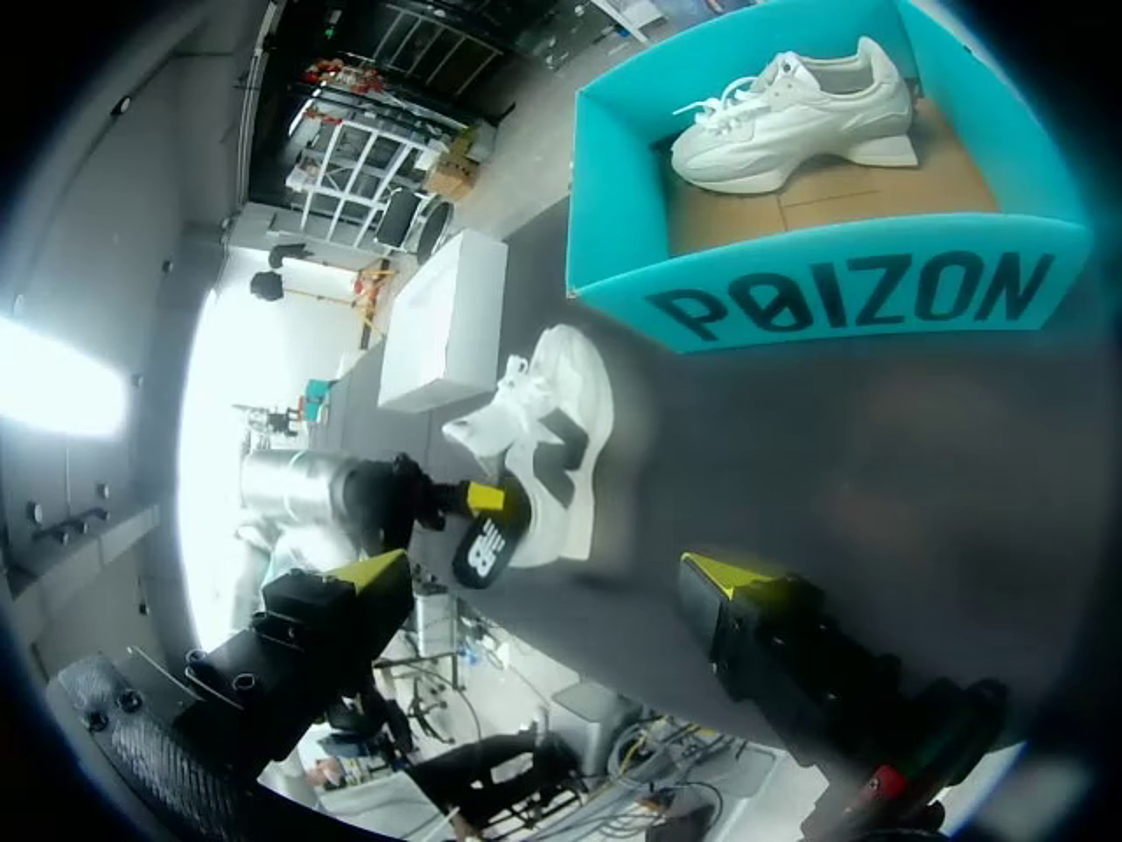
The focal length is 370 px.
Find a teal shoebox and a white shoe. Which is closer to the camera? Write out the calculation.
Teal shoebox: pixel (816, 288), depth ≈ 17.5 cm
White shoe: pixel (547, 421), depth ≈ 39.6 cm
Comparison: 17.5 < 39.6
Closer: teal shoebox
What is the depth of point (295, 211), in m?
3.590
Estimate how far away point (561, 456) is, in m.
0.391
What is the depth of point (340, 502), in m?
0.377
